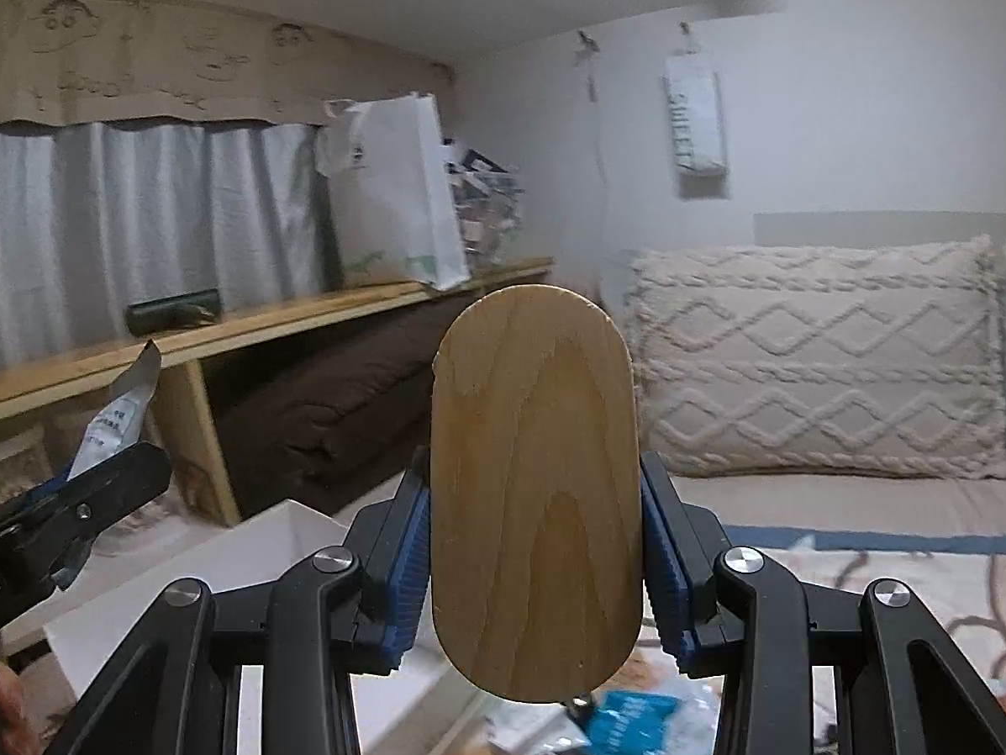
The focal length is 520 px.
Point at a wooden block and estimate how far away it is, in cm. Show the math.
Pixel: (534, 455)
Edges: (433, 493), (639, 493)
Span in pixels = 639 - 433 = 206 px
True span ~ 4.4 cm
Distance from the camera = focal length * true span / span in pixels = 520 * 4.4 / 206 = 11.1 cm
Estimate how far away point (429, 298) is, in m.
0.996
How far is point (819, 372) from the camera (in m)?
0.729
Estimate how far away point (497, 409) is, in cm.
11.0
